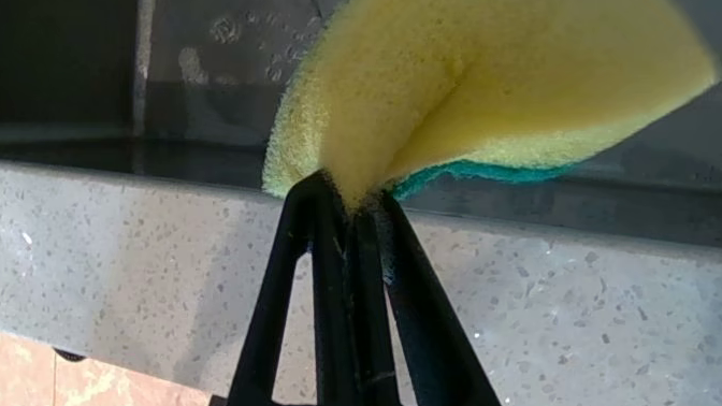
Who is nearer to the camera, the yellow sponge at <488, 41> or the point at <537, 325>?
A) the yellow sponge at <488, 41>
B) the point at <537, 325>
A
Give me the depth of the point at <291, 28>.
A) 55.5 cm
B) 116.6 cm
A
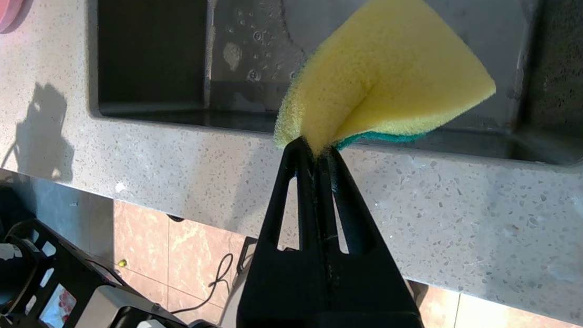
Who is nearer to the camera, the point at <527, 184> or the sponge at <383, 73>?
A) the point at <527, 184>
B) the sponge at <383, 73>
B
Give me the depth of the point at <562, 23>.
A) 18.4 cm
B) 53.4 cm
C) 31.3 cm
C
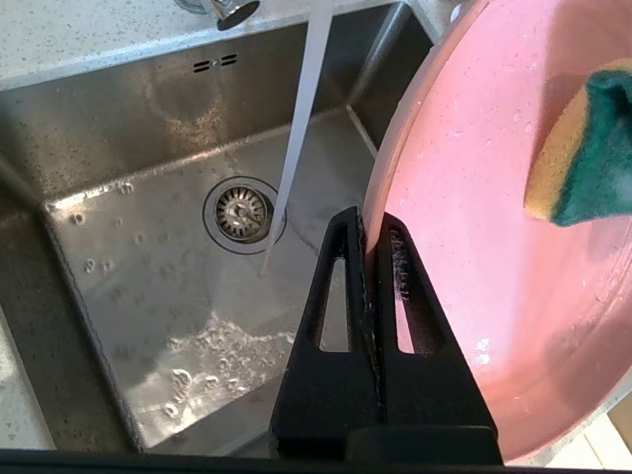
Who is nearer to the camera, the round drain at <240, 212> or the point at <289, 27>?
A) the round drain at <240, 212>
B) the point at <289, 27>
B
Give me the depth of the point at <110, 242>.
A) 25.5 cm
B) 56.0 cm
B
